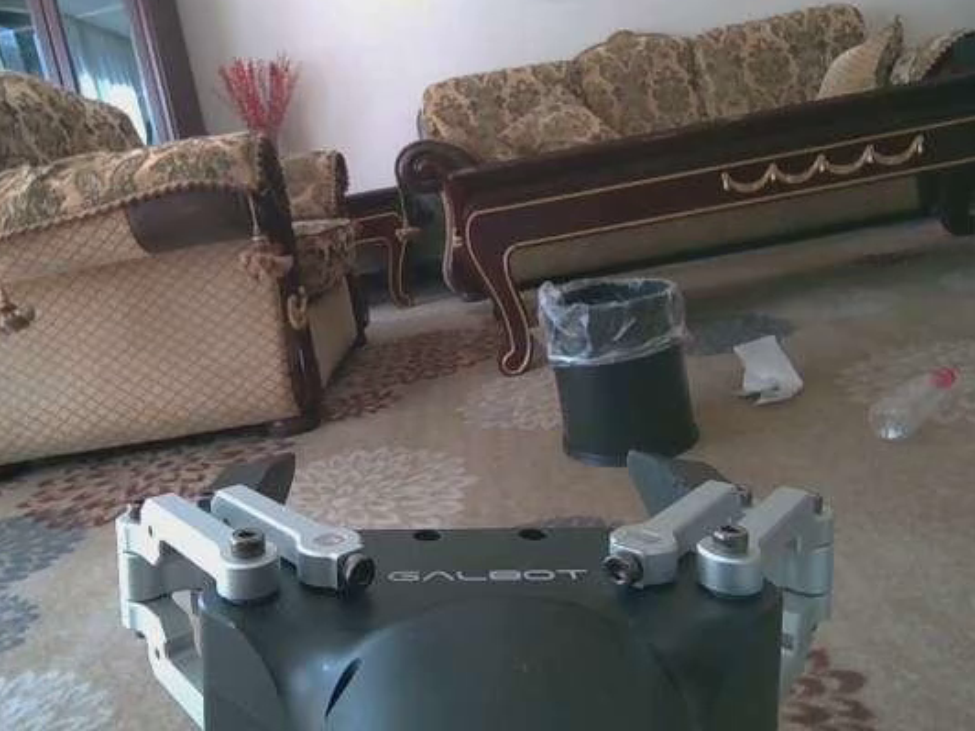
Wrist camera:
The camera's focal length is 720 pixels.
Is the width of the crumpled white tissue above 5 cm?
Yes
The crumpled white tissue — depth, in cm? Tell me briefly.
128.7 cm from the camera.
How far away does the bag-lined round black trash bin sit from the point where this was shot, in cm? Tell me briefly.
Looks like 109.6 cm.
